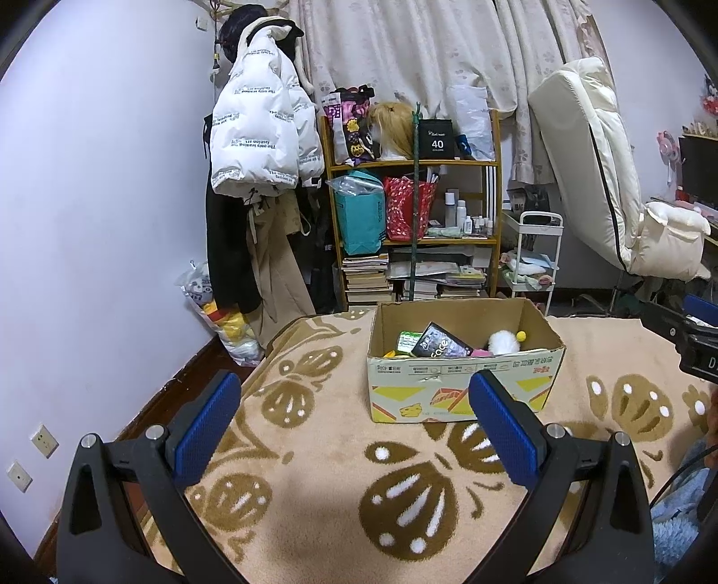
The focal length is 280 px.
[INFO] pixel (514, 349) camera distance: 14.5 inches.
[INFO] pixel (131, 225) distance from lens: 30.2 inches.
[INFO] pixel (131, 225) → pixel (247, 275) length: 20.7 inches.
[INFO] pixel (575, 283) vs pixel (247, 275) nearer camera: Pixel (247, 275).
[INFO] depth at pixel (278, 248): 42.4 inches.
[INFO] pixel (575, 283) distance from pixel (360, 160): 54.7 inches.
